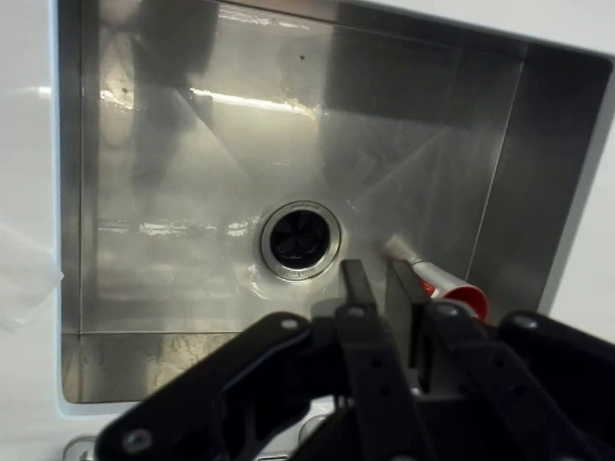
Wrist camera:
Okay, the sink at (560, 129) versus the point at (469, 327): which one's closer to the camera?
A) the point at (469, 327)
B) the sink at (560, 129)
A
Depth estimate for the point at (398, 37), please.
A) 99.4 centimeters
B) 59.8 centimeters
B
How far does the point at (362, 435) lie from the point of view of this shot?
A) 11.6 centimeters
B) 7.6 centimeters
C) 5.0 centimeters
B
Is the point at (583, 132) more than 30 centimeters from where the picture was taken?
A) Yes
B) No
A
